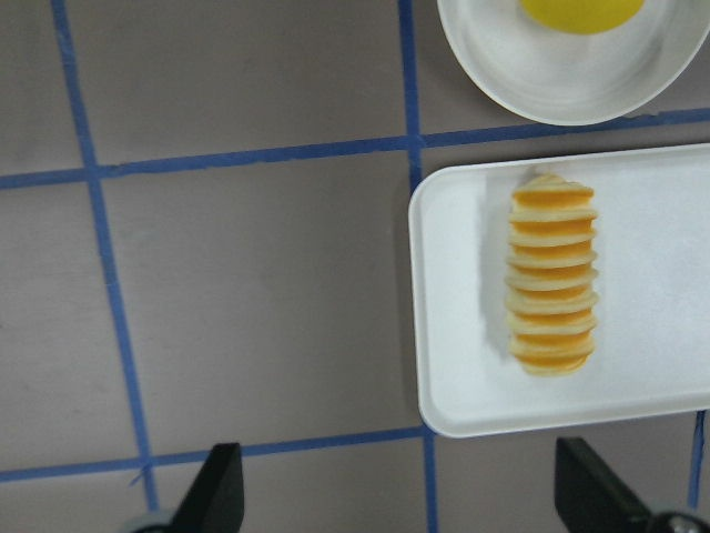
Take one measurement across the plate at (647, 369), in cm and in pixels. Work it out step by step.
Physical span ≈ 22.7 cm
Opposite edges: (554, 157), (577, 423)
Span in the image = √((577 − 554)² + (423 − 157)²) = 267 px
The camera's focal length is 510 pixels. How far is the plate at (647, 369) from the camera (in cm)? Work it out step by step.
Distance = focal length × physical span / span in the image = 510 × 22.7 / 267 = 43.4 cm
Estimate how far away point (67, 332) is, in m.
0.403
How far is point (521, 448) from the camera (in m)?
0.446
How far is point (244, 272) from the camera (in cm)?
39.9
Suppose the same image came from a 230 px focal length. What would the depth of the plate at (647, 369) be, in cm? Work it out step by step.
Distance = focal length × physical span / span in the image = 230 × 22.7 / 267 = 19.6 cm
